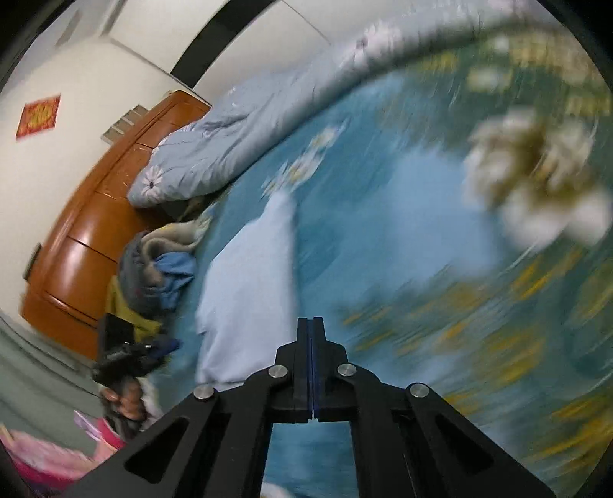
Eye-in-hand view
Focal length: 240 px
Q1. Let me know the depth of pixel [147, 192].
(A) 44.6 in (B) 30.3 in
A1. (B)

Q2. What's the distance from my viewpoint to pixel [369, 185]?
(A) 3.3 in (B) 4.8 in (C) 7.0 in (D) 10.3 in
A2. (D)

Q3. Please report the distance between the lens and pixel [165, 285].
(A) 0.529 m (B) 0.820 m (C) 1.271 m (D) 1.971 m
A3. (A)

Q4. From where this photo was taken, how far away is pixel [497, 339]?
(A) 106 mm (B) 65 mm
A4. (A)

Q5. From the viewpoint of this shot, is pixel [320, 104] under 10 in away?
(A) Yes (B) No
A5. (B)

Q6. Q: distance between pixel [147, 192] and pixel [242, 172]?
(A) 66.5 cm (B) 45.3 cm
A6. (B)

